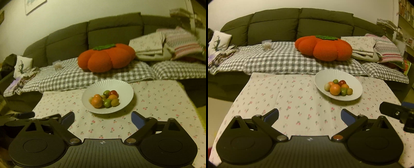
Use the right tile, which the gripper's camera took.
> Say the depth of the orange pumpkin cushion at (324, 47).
44.6 centimeters
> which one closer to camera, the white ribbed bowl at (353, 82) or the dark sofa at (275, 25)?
the white ribbed bowl
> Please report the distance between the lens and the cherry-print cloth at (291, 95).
36.0 centimeters
